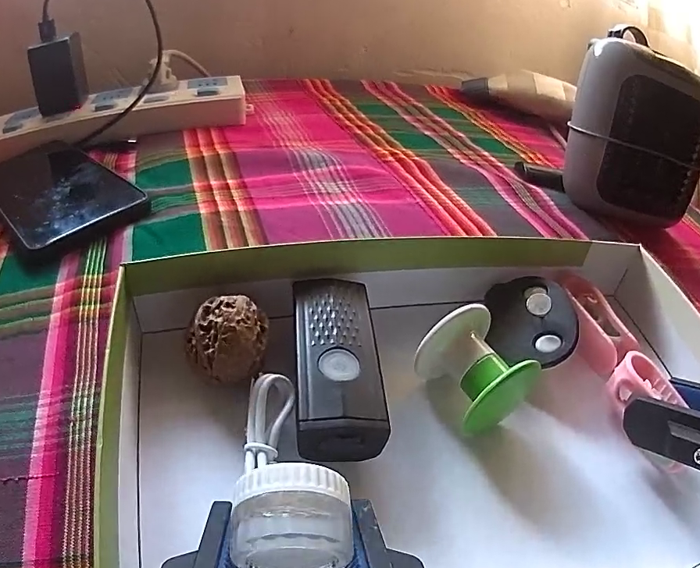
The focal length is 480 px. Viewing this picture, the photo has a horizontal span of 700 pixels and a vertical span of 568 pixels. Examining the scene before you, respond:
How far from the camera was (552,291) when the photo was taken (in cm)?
19.0

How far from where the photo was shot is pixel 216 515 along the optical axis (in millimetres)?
97

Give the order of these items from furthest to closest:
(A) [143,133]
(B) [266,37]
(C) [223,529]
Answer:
(B) [266,37], (A) [143,133], (C) [223,529]

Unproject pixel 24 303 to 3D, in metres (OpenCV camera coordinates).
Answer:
(-0.149, 0.002, 0.187)

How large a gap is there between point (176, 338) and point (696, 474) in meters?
0.224

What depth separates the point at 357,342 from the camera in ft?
0.506

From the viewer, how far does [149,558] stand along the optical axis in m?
0.108

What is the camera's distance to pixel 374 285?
0.622 ft

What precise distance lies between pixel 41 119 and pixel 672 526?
477mm

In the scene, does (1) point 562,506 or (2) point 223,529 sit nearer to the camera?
(2) point 223,529

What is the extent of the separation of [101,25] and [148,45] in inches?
2.29

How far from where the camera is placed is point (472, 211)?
0.943ft

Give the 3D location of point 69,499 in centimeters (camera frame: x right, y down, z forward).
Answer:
(-8.7, 6.4, 12.0)

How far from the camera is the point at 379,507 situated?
13.2cm

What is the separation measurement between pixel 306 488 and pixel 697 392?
6.39 inches

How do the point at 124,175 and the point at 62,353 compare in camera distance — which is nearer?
the point at 62,353

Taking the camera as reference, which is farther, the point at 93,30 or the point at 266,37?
the point at 266,37

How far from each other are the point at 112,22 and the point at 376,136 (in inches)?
12.32

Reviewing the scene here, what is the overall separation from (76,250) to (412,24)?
0.473 m

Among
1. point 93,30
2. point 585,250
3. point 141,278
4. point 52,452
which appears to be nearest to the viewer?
point 52,452

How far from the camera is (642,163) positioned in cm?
28.8

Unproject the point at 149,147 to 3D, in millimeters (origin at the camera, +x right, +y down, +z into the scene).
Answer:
(-140, -106, 322)

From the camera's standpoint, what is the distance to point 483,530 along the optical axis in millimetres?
130
